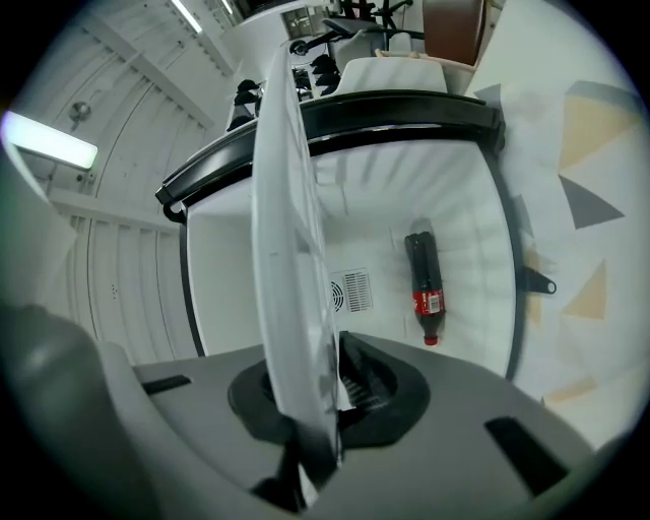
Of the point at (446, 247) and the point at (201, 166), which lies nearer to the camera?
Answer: the point at (201, 166)
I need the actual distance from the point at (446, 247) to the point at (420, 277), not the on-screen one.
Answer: around 0.073 m
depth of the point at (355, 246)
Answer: around 0.330 m
